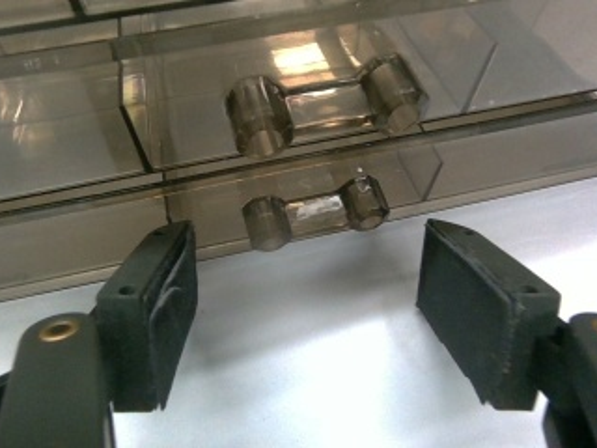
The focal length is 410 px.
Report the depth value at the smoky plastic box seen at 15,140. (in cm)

6.8 cm.

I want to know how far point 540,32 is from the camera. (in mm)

81 mm.

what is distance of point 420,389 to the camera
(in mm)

99 mm.

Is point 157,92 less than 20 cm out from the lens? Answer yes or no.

Yes.

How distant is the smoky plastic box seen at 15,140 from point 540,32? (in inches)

3.9 in.

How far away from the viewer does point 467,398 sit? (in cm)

9.8 cm.

